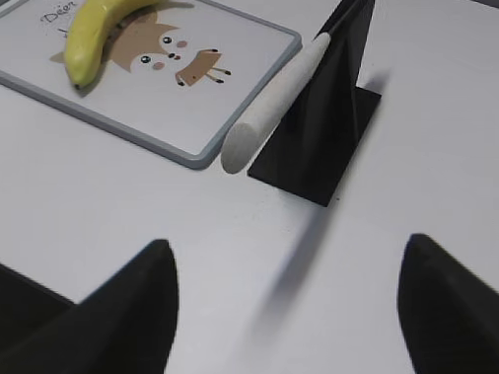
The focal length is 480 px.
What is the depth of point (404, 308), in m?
0.118
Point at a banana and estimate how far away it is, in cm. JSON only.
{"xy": [113, 1], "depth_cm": 52.2}
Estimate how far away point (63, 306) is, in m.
0.351
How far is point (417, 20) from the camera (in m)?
0.596
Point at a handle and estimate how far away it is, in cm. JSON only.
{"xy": [262, 114], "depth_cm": 27.7}
